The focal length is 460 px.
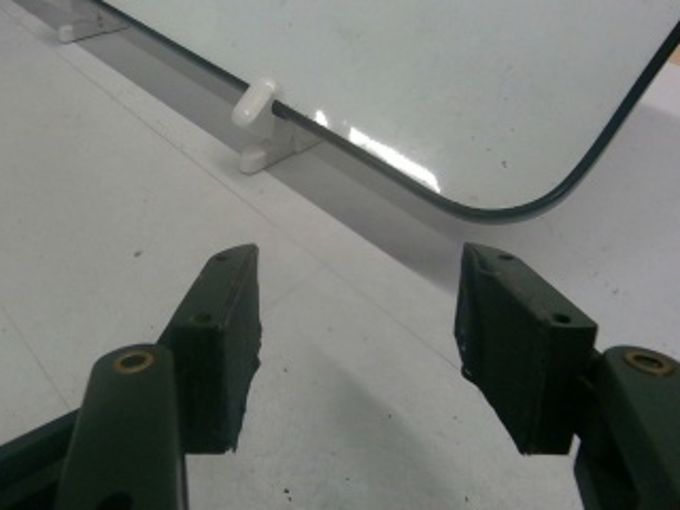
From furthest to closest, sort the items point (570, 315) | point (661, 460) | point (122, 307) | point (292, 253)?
point (292, 253) > point (122, 307) > point (570, 315) > point (661, 460)

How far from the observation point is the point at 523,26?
154 mm

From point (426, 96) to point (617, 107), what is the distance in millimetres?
58

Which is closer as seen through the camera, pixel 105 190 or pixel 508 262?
pixel 508 262

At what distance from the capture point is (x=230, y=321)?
0.235ft

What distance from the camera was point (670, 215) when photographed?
21.0cm

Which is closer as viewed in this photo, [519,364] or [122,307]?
[519,364]

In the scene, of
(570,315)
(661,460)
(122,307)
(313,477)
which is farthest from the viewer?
(122,307)

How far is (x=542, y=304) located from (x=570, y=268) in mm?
121

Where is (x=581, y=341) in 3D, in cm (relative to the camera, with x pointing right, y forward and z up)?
(3.6, 7.1, -1.3)

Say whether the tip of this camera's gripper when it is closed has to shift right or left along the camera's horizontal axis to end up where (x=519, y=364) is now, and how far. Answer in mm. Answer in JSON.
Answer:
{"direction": "right", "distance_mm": 27}

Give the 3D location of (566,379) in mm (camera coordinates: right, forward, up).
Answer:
(35, 72, -19)

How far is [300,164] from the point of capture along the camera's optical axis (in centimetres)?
21.0

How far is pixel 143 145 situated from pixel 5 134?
6.5 cm

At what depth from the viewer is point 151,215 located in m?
0.181

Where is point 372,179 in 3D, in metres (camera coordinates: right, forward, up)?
(0.014, 0.207, 0.034)

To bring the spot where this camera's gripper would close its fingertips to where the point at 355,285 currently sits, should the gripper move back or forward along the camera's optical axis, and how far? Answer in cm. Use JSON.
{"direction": "forward", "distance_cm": 5.4}

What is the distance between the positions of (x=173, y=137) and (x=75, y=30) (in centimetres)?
12.2

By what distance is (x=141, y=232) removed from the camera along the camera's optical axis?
0.572ft

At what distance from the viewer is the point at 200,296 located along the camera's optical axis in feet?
0.249

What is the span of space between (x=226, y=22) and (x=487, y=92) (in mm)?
121

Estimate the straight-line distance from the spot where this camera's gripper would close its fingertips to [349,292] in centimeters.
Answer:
5.3

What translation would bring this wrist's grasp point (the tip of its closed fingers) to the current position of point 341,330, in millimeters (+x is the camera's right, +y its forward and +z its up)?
(-3, 42, -19)

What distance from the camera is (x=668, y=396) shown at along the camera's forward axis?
0.061 m

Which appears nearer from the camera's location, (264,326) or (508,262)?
(508,262)

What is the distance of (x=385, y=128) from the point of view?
16.7 centimetres
